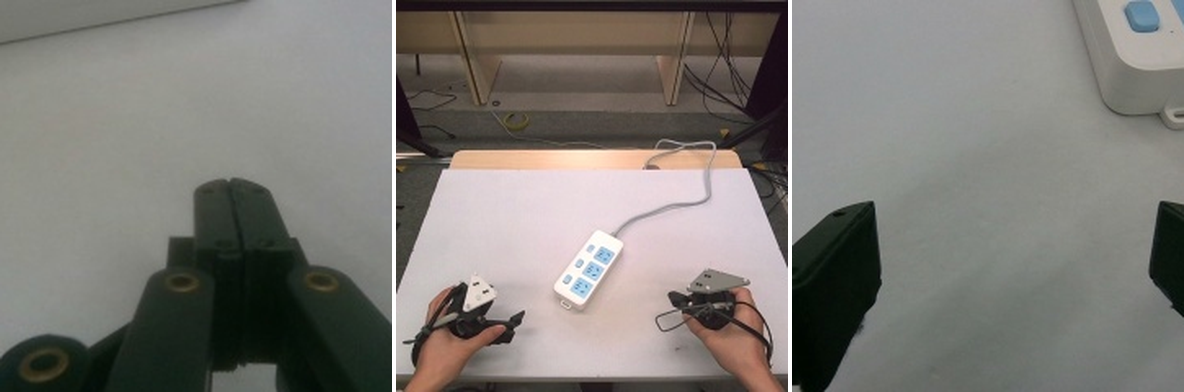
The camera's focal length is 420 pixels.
what depth is the spot at [282, 29] at
No need to be exact. Answer: Approx. 20 cm.
distance from camera to the spot at [105, 57]? No need to be exact. Answer: Approx. 19 cm.
Please tell me the depth of the spot at [218, 76] as seen from the camera. No need to be exact. Answer: Approx. 19 cm.
Need the closer of the spot at [32, 161] and the spot at [389, 0] to the camera. Answer: The spot at [32, 161].
What's the straight distance from the spot at [278, 203] over to the spot at [32, 161]? No need to be exact. Answer: Approx. 10 cm.
What's the z-distance of the spot at [64, 72] from the camera? No need to be exact. Answer: Approx. 19 cm.
